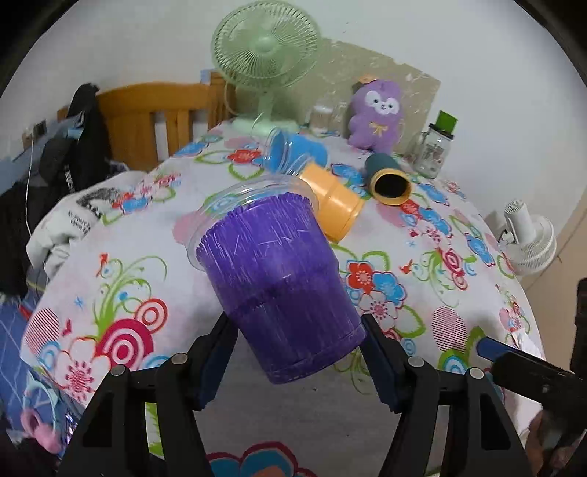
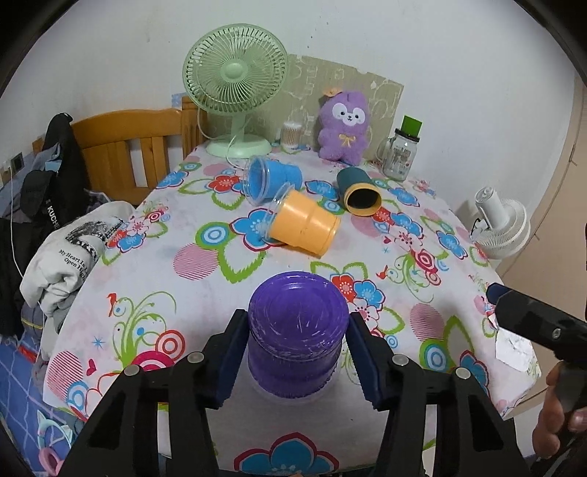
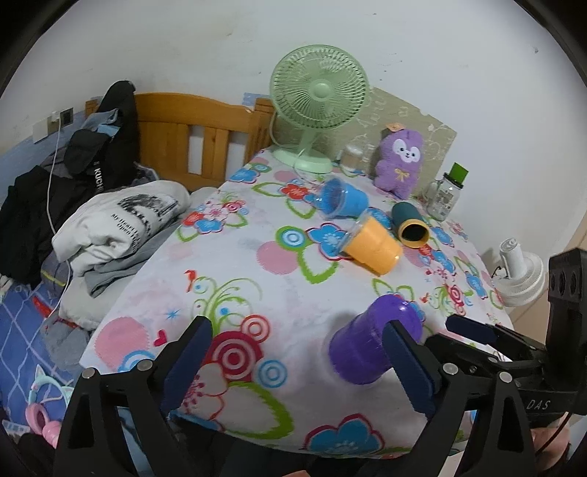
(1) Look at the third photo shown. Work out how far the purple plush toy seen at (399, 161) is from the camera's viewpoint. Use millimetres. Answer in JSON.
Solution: {"estimate_mm": 553}
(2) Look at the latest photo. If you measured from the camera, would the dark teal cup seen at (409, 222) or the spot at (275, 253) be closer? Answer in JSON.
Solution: {"estimate": "spot at (275, 253)"}
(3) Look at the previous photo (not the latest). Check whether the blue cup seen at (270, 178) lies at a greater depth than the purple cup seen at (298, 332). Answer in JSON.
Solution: {"estimate": true}
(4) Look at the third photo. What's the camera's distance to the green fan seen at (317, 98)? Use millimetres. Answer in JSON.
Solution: {"estimate_mm": 390}
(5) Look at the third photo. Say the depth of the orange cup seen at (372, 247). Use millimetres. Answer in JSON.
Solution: {"estimate_mm": 292}
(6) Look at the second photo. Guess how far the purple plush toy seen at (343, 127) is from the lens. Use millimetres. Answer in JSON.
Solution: {"estimate_mm": 508}
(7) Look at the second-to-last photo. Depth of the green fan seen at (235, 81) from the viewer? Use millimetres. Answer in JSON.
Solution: {"estimate_mm": 329}
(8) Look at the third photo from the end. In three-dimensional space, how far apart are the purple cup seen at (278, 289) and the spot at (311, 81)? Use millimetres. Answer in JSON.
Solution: {"estimate_mm": 636}
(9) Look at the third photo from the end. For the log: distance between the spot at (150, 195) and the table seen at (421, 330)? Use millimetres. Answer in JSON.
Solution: {"estimate_mm": 358}
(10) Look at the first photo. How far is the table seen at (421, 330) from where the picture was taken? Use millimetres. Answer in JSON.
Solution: {"estimate_mm": 185}
